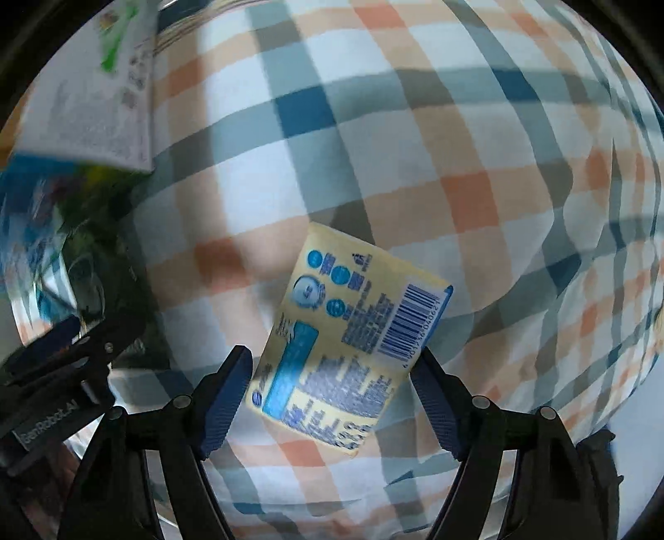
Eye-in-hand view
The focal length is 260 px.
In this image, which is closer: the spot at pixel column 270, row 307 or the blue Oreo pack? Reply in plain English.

I can't see the blue Oreo pack here.

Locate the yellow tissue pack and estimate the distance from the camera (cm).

column 344, row 332, 9.9 centimeters

